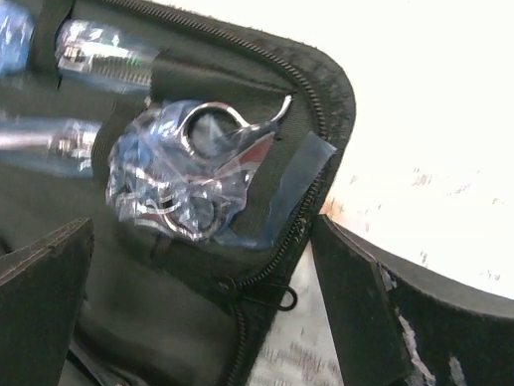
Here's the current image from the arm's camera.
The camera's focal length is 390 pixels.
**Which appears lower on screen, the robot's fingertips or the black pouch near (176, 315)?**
The black pouch near (176, 315)

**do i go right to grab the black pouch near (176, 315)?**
No

